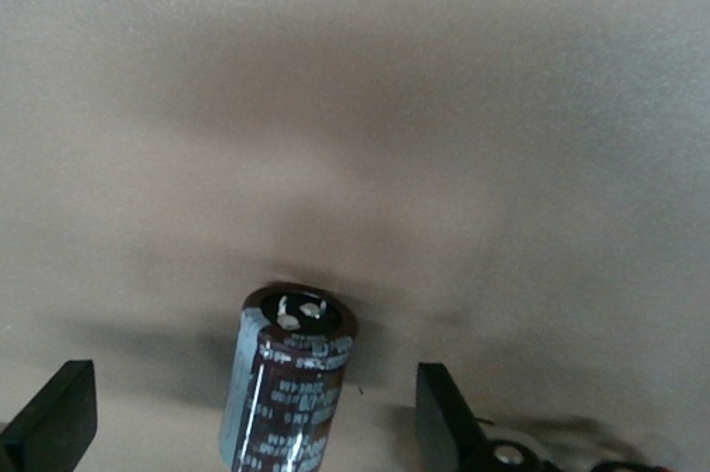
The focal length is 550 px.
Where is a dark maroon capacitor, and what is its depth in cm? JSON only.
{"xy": [295, 335], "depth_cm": 13.5}
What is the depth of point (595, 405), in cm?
15.9
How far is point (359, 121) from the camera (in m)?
0.14
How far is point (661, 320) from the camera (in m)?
0.15
